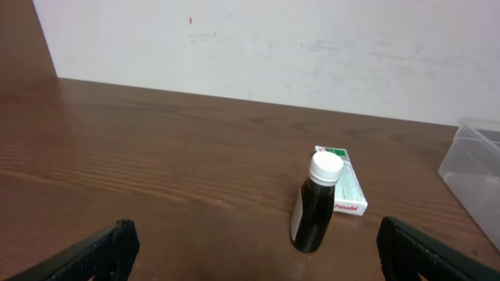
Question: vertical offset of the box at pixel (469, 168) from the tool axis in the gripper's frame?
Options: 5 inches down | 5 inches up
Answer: 5 inches down

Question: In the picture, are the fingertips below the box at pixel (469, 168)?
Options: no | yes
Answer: yes

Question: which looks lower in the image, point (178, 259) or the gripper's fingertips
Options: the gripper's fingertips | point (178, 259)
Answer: point (178, 259)

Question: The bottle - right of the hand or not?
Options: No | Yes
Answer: Yes

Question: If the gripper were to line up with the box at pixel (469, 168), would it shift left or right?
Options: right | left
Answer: right

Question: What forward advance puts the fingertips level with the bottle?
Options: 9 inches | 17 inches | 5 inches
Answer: 5 inches

